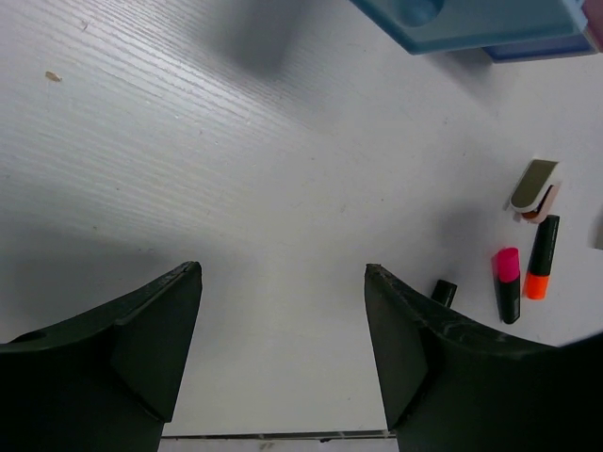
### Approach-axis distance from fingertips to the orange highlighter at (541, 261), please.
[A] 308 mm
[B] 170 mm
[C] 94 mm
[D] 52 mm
[B] 170 mm

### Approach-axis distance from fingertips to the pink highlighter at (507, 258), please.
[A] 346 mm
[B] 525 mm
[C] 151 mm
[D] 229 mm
[C] 151 mm

